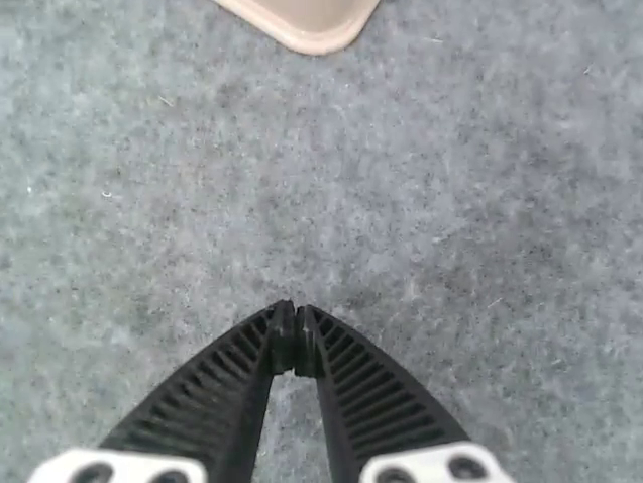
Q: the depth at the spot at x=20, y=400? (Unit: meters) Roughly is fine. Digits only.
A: 0.13
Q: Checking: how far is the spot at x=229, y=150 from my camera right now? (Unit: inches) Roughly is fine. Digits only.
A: 6
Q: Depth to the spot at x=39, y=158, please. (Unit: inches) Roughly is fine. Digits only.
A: 6
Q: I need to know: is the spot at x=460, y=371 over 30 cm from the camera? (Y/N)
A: N.
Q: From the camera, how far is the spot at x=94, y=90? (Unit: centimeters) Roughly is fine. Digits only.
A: 15
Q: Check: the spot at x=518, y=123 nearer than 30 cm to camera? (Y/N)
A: Y.
